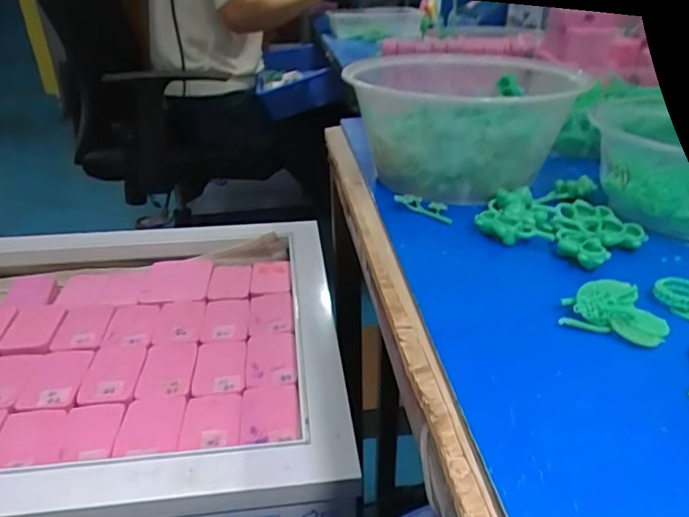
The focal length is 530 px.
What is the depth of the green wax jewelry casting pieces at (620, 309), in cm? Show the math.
Opposite edges: (561, 299), (669, 328)
Physical size ≈ 5.2 cm
Size in the image = √((669 - 561)² + (328 - 299)²) = 112 px
Distance from the camera = focal length × physical size / size in the image = 530 × 5.2 / 112 = 24.6 cm
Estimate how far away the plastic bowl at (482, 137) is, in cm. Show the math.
Opposite edges: (341, 78), (590, 78)
Physical size ≈ 19.0 cm
Size in the image = 590 - 341 = 249 px
Distance from the camera = focal length × physical size / size in the image = 530 × 19.0 / 249 = 40.4 cm
